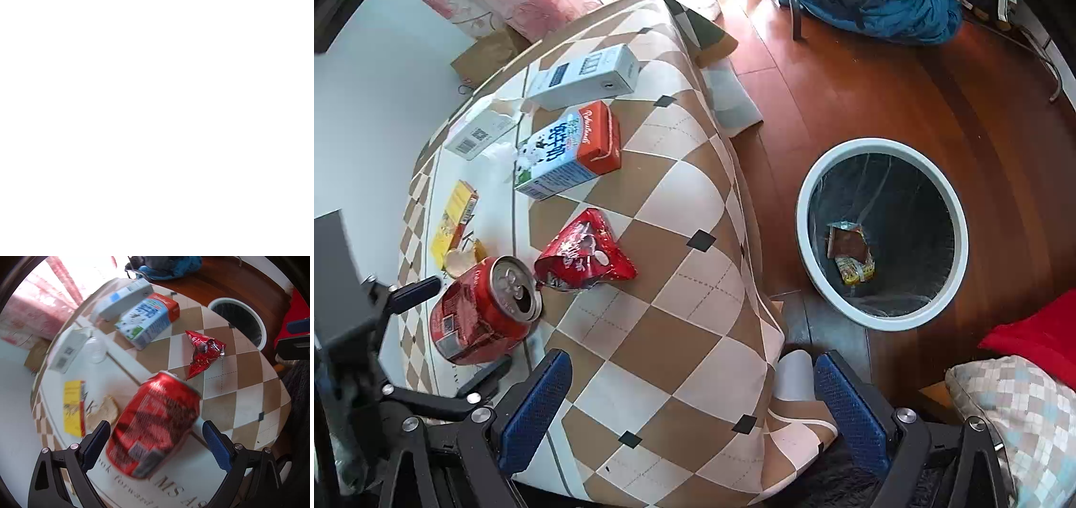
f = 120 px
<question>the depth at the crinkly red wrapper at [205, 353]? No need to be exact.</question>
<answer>Roughly 11 cm</answer>
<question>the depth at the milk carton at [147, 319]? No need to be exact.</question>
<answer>Roughly 13 cm</answer>
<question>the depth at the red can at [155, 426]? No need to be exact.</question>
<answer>Roughly 9 cm</answer>
